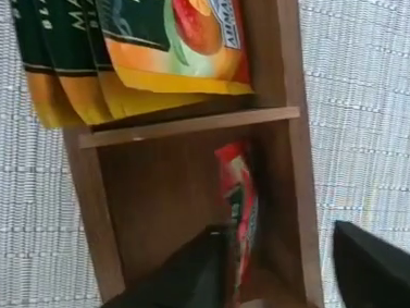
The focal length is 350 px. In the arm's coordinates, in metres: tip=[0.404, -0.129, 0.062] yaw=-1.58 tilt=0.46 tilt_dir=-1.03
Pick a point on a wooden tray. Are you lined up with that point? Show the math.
Wooden tray: at (289, 112)
Where the gripper would land: (210, 195)
Offset right in the image ≈ 0.008 m
Offset up in the image ≈ 0.037 m
Image right, in the arm's axes = (cos(yaw), sin(yaw)) = (cos(-1.58), sin(-1.58)) = (-0.009, -1.000)
Image up, in the arm's axes = (-sin(yaw), cos(yaw)) = (1.000, -0.009)
Move = offset right × image right + offset up × image up = 0.008 × (-0.009, -1.000) + 0.037 × (1.000, -0.009) = (0.037, -0.008) m
New position = tip + move = (0.404, -0.129) + (0.037, -0.008) = (0.441, -0.137) m
Distance to move = √(0.037² + (-0.008)²) = 0.038 m
Lined up (within 0.02 m)? 0.038 ≥ 0.02, so no
